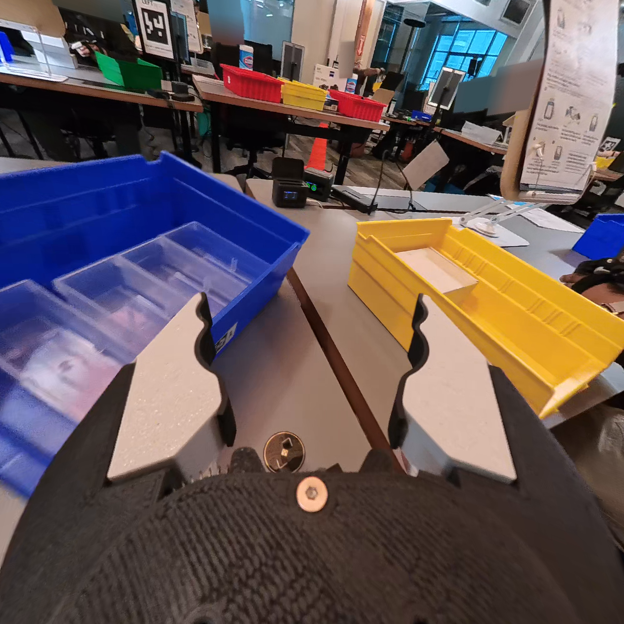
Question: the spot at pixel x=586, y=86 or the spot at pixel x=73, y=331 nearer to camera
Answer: When the spot at pixel x=586, y=86 and the spot at pixel x=73, y=331 are compared by distance to the camera, the closer is the spot at pixel x=73, y=331.

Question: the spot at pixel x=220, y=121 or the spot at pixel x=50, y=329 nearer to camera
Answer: When the spot at pixel x=220, y=121 and the spot at pixel x=50, y=329 are compared by distance to the camera, the closer is the spot at pixel x=50, y=329.

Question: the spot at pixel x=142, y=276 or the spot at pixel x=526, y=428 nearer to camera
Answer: When the spot at pixel x=142, y=276 and the spot at pixel x=526, y=428 are compared by distance to the camera, the closer is the spot at pixel x=526, y=428.

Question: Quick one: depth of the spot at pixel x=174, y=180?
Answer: The range from the camera to the spot at pixel x=174, y=180 is 0.346 m.

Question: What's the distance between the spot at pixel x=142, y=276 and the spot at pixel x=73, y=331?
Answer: The direct distance between the spot at pixel x=142, y=276 and the spot at pixel x=73, y=331 works out to 0.078 m.

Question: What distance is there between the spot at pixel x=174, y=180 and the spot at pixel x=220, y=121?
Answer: A straight line from the spot at pixel x=174, y=180 to the spot at pixel x=220, y=121 would be 1.704 m long.

